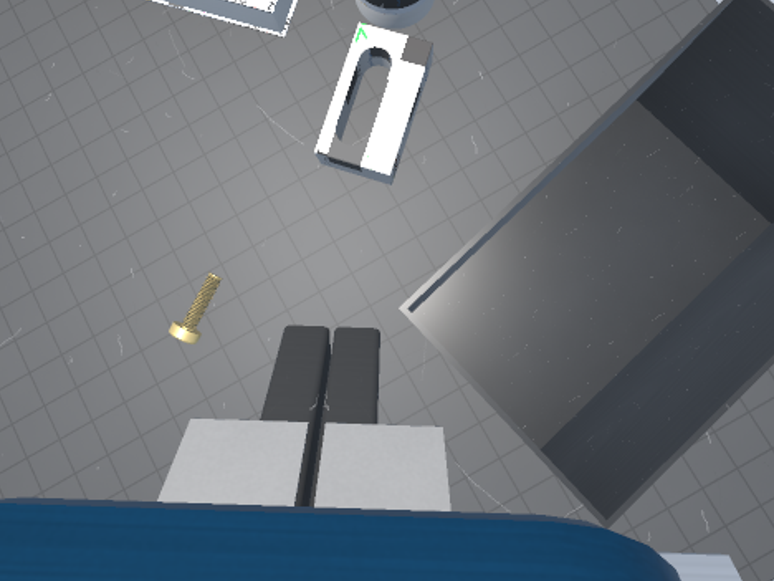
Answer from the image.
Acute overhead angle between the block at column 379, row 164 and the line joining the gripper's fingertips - 74 deg
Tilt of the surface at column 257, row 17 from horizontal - 89 deg
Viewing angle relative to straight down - 5 deg
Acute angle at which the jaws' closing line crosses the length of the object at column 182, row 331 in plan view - 65 deg
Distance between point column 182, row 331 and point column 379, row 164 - 127 mm
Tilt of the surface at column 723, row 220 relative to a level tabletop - 0 deg
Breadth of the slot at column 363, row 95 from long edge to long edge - 17 mm
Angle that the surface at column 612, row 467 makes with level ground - 90 deg
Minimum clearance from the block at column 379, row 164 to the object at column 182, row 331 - 79 mm
